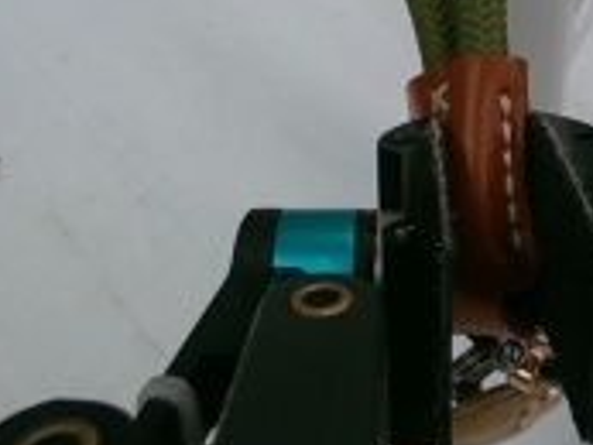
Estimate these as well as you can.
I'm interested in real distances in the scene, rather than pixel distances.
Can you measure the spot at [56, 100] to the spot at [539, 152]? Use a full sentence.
The distance from the spot at [56, 100] to the spot at [539, 152] is 29.5 centimetres.

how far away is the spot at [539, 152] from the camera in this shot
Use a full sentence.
The distance between the lens and the spot at [539, 152] is 9.5 centimetres.

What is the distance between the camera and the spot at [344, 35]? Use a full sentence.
Measured from the camera, the spot at [344, 35] is 32.9 centimetres away.

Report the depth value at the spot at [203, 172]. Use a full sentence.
The spot at [203, 172] appears at a camera distance of 31.8 centimetres.

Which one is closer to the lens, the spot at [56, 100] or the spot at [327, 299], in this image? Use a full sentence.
Of the spot at [56, 100] and the spot at [327, 299], the lower depth value goes to the spot at [327, 299].

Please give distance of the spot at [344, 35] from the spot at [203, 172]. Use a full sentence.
In the real scene, the spot at [344, 35] and the spot at [203, 172] are separated by 8.7 centimetres, point to point.

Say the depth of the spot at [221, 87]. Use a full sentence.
Measured from the camera, the spot at [221, 87] is 33.4 centimetres away.

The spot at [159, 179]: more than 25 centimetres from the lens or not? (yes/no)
yes

